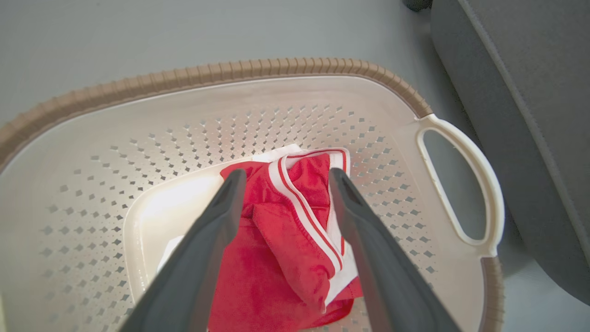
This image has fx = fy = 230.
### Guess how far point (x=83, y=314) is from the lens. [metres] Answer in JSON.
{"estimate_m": 0.144}

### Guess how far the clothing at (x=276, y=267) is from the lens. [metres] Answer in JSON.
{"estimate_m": 0.205}

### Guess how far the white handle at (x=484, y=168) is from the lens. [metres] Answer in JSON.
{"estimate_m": 0.151}

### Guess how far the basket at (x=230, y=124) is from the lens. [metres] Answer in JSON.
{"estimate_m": 0.192}

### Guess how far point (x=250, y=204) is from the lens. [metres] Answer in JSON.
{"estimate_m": 0.214}

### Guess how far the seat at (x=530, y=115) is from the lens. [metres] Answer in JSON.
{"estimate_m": 0.273}

